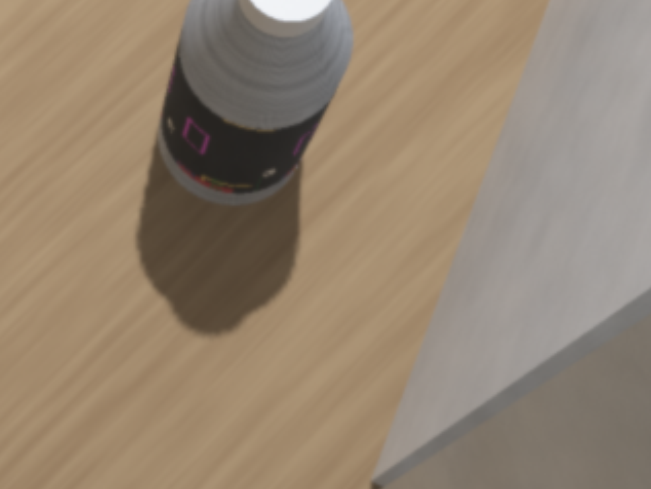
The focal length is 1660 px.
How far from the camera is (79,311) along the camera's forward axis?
25.31 inches

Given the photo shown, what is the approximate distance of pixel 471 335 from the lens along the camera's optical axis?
0.563 metres

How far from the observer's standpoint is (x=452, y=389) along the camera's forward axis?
55.4 centimetres

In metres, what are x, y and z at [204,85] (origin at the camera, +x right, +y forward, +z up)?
(-0.041, 0.569, 0.055)

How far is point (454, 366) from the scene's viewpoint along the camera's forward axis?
569 mm

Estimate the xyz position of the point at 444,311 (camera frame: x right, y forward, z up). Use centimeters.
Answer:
(4.5, 64.2, -2.5)

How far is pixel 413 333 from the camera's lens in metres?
0.665

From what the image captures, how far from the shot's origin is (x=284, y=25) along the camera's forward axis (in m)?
0.535

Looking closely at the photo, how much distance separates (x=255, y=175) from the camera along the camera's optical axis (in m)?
0.633

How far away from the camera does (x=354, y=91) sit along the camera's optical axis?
27.16 inches

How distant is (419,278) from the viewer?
672mm

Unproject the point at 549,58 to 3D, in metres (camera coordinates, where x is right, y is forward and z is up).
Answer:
(0.085, 0.650, 0.071)
